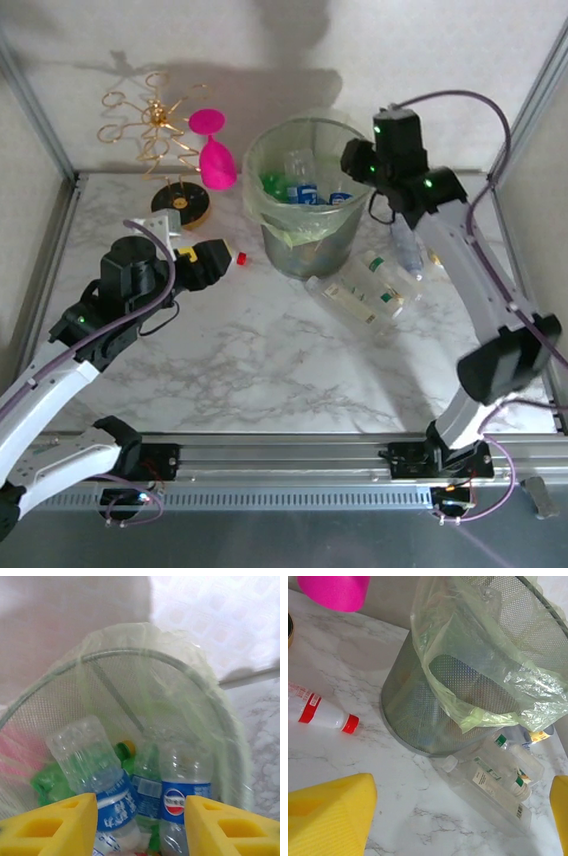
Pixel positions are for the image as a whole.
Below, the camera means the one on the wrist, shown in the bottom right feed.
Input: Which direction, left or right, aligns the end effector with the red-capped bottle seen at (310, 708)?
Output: Left!
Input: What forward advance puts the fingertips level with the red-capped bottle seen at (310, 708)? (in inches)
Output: 8.3 inches along the approach axis.
